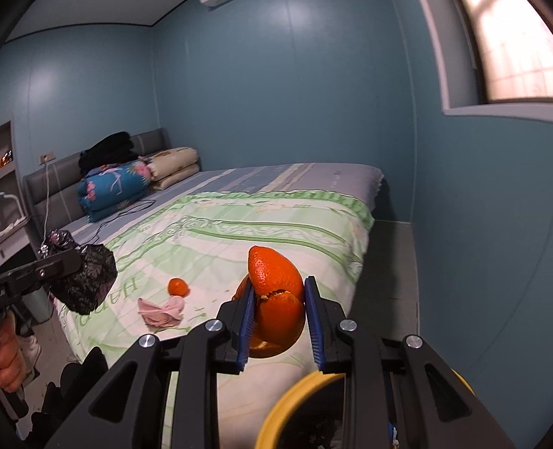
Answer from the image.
Question: does the pink tissue at pixel (161, 311) exceed 19 cm in distance from the camera
A. Yes
B. No
Answer: A

Question: Which one is closer to the lens, the orange at pixel (178, 287) or the yellow-rimmed bin at pixel (281, 406), in this image?
A. the orange
B. the yellow-rimmed bin
Answer: B

Question: camera to the spot at (347, 59) distance pls
A. 569 cm
B. 123 cm
C. 341 cm
D. 204 cm
Answer: B

Question: What distance is there between the yellow-rimmed bin at pixel (281, 406) and the orange at pixel (178, 287)?
A. 21 cm
B. 13 cm
C. 57 cm
D. 35 cm
Answer: D

Question: What is the distance between the spot at (203, 319) and the pink tissue at pixel (161, 311), measured point to point?
A. 17 cm
B. 4 cm
C. 35 cm
D. 9 cm
Answer: D

